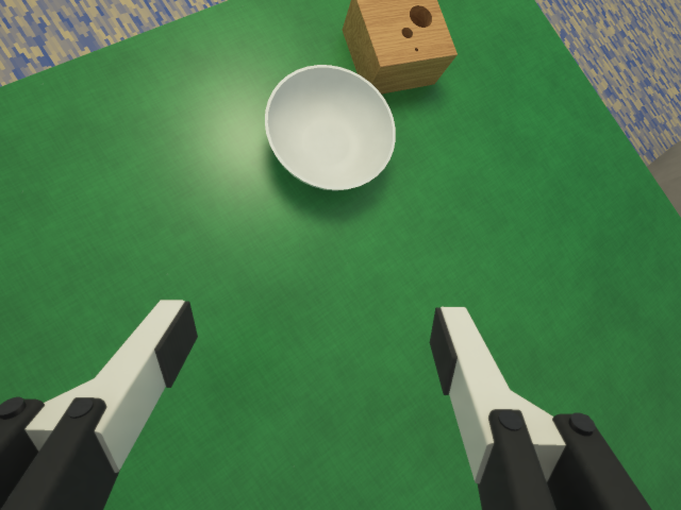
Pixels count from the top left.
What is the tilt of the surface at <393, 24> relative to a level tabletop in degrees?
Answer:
0
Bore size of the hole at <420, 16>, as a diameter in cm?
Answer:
2.8
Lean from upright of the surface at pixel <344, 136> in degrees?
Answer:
89
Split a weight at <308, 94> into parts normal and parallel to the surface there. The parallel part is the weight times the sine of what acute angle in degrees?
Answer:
48
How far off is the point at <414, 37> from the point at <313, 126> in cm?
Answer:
14.8
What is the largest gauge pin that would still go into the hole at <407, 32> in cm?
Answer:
1.3
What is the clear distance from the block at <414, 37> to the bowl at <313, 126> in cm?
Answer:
1.3
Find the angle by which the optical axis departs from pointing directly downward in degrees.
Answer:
16
